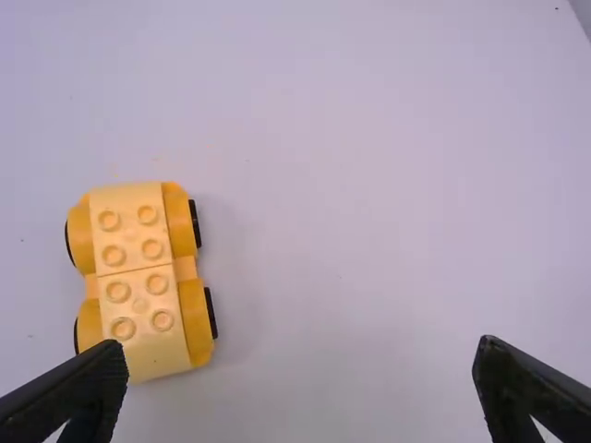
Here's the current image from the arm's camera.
The gripper's remaining advance to be level with the studded yellow car at x=132, y=234 is 73 mm.
Right now, the pale yellow studded block at x=140, y=306 is 89 mm from the gripper tips.
With respect to the gripper tips, the lateral displacement of the studded yellow car at x=132, y=234 is 74 mm left.
